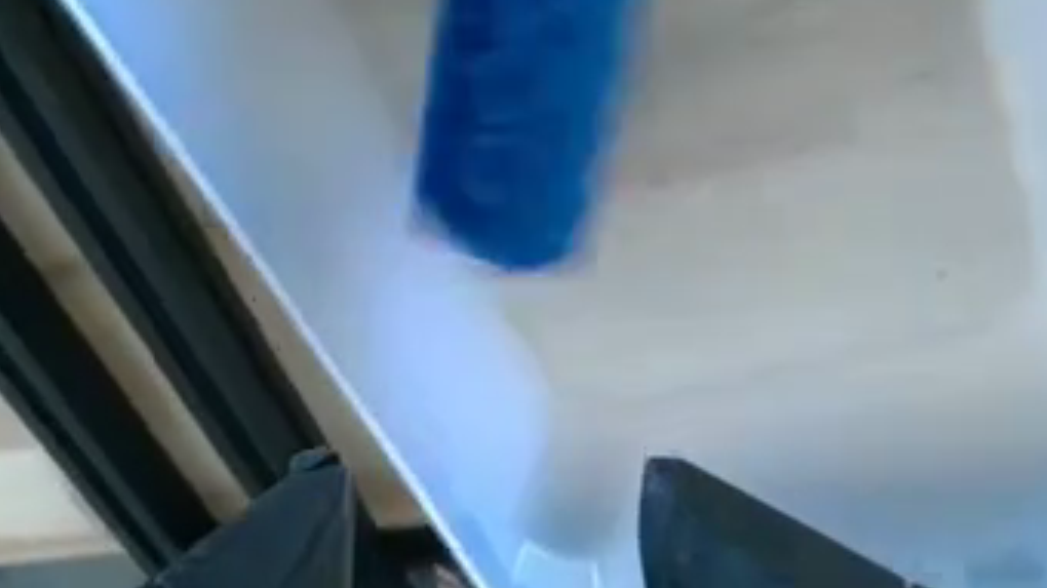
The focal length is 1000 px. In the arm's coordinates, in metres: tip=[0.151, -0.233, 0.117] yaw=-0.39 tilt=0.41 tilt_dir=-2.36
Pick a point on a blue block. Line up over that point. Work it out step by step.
Blue block: pixel (521, 69)
Spot straight below the gripper: (554, 72)
Error right in the picture ≈ -0.006 m
Error up in the picture ≈ 0.001 m
Picture right, in the arm's axes = (cos(yaw), sin(yaw)) = (cos(-0.39), sin(-0.39)) = (0.925, -0.380)
Picture up, in the arm's axes = (-sin(yaw), cos(yaw)) = (0.380, 0.925)
Move = error right × picture right + error up × picture up = -0.006 × (0.925, -0.380) + 0.001 × (0.380, 0.925) = (-0.005, 0.003) m
Target = tip + move = (0.151, -0.233) + (-0.005, 0.003) = (0.146, -0.230) m
Distance to move = √((-0.005)² + 0.003²) = 0.006 m
Lined up before moving (within 0.02 m)? 0.006 < 0.02, so yes
